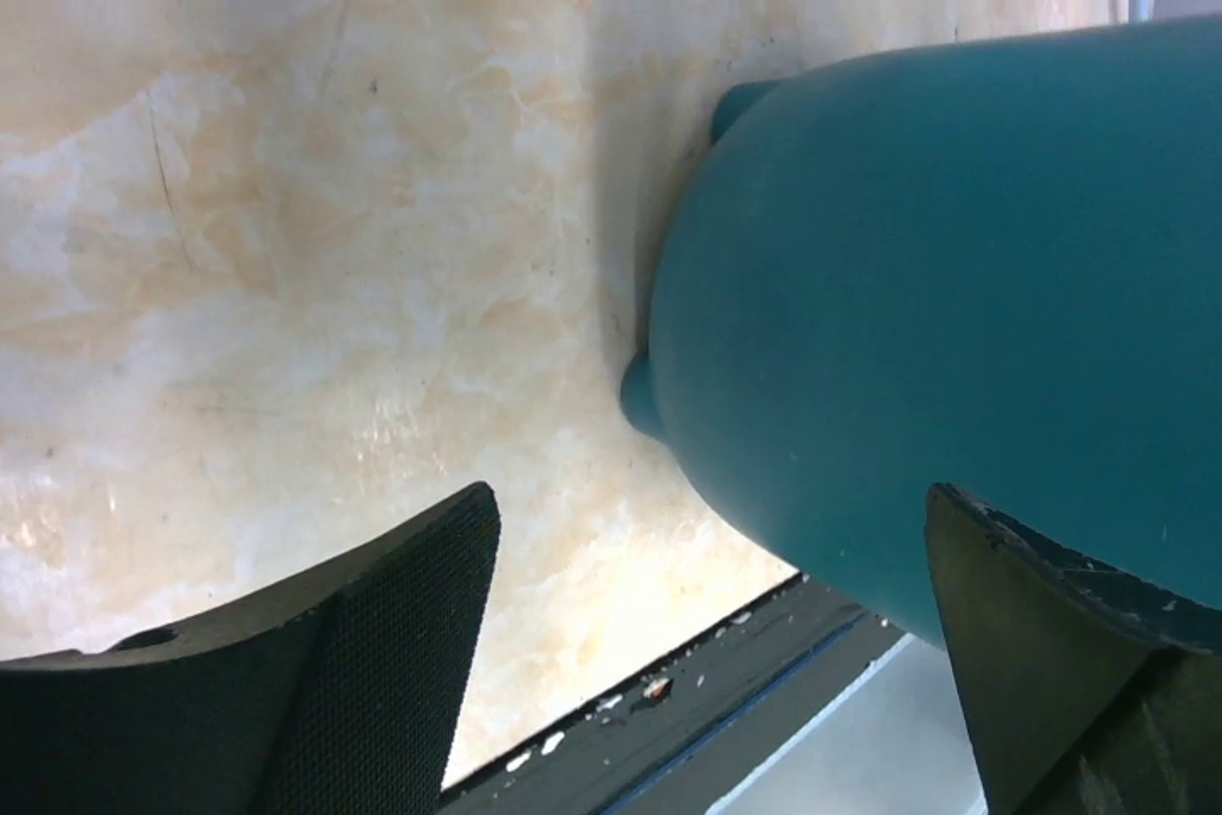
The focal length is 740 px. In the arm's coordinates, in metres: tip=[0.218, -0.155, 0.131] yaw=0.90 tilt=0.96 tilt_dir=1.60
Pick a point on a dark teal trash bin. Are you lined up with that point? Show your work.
Dark teal trash bin: pixel (1036, 284)
Where the gripper would land if it went straight down: (424, 388)
Offset right in the picture: about 0.063 m
Offset up in the picture: about 0.041 m
Picture right, in the arm's axes = (cos(yaw), sin(yaw)) = (cos(0.90), sin(0.90)) = (0.622, 0.783)
Picture up, in the arm's axes = (-sin(yaw), cos(yaw)) = (-0.783, 0.622)
Move = offset right * picture right + offset up * picture up = 0.063 * (0.622, 0.783) + 0.041 * (-0.783, 0.622) = (0.007, 0.075) m
Goal = tip + move = (0.218, -0.155) + (0.007, 0.075) = (0.225, -0.080) m
Distance to move = sqrt(0.007^2 + 0.075^2) = 0.075 m
Lined up (within 0.02 m)? 0.075 >= 0.02, so no
